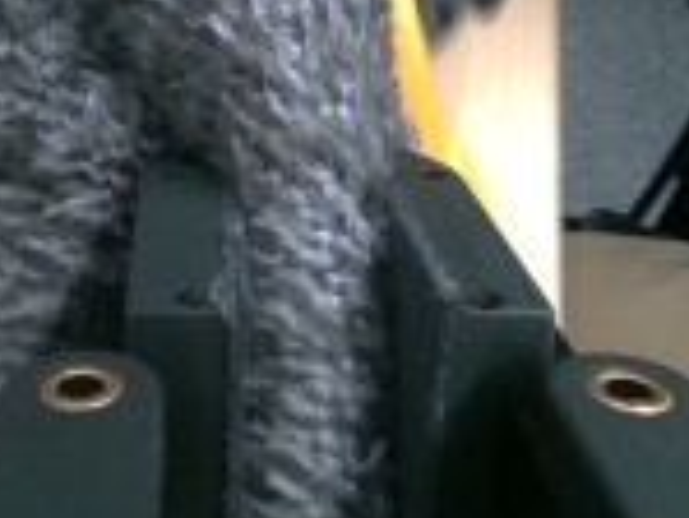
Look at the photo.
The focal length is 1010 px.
> Tell me the distance between the camera and the cloth seen at (30, 182). (in millimeters)
89 mm
> What is the depth separation between the spot at (682, 261) and the spot at (626, 168), the farther of the two in millimeters?
868 mm
> How much distance separates the camera from the spot at (108, 390) in millimeters?
68 mm
> Please report the distance between the lens and the spot at (150, 205). (in millimeters)
85 mm
> The spot at (141, 201) — depth in millimeters?
86 mm
> From this vantage point, how far off is the spot at (497, 127) in millimeters?
305 mm
> Camera distance of the spot at (164, 289) in millimeters?
75 mm
